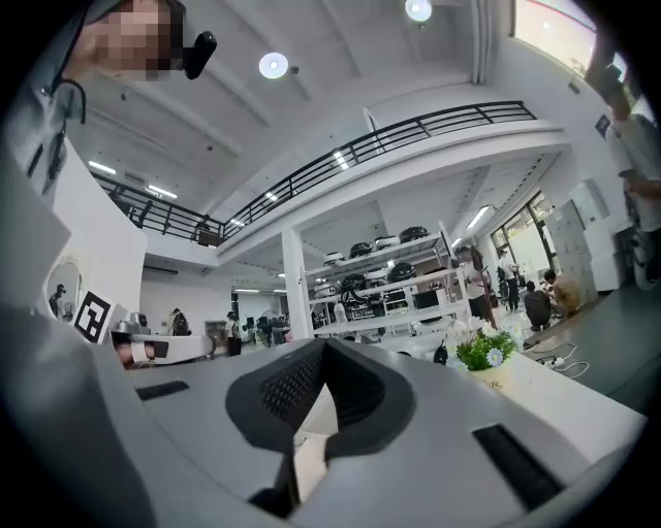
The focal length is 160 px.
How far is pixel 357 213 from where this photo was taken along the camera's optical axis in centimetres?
287.6

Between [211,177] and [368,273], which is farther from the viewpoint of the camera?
[211,177]

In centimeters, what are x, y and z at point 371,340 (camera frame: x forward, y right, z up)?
(222.6, 66.3, -121.2)

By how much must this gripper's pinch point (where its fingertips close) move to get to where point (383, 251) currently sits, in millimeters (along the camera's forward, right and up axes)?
(1723, 676, 191)

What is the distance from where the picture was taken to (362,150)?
246.7 cm

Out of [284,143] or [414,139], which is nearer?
[414,139]

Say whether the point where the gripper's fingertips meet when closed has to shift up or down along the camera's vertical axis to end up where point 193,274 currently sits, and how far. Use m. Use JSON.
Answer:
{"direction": "down", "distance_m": 0.324}

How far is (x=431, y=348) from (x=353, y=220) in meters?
2.518

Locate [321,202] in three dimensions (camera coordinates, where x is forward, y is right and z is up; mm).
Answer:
(2255, -99, 898)

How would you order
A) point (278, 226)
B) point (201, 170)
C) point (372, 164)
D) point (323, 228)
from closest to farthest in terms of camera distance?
point (372, 164), point (278, 226), point (323, 228), point (201, 170)

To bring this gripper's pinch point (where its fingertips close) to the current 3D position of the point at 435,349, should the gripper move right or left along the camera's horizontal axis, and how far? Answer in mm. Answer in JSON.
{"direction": "right", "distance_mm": 1134}

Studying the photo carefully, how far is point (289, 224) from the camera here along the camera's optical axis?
248.8 cm

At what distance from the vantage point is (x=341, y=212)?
7.533ft

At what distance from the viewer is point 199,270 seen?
4.109m

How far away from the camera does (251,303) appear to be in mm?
6570

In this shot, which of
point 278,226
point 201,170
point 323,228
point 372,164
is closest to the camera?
point 372,164

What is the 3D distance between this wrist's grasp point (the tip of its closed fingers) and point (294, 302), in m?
2.210

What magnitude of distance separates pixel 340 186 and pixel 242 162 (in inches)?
158.70

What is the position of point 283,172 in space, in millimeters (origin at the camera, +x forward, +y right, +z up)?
(5521, -1751, 3521)

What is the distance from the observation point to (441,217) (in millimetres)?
3161

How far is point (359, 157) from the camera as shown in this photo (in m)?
2.470

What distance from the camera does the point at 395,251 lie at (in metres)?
1.833

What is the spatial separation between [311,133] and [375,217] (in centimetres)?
255.8

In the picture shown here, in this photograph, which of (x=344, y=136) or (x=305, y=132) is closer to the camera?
(x=305, y=132)

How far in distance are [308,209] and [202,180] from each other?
5.005 m

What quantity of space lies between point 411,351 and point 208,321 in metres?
5.139

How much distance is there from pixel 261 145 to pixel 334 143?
2407 mm
